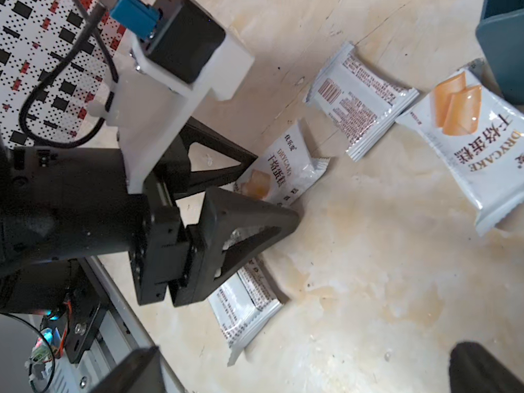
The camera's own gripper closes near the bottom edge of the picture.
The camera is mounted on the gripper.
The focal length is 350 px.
So is the white cookie packet at (508, 160) left of the fingers, or right of them?
right
Suppose you drive the end effector forward by 5.8 centimetres. Would you still come up short of the white cookie packet at (508, 160)? Write 1 for yes and 0 for no.
1
Vertically, in the gripper's view, how far is the white cookie packet at (508, 160) from the jaws' center line in centimetres?
up: 2.0 centimetres
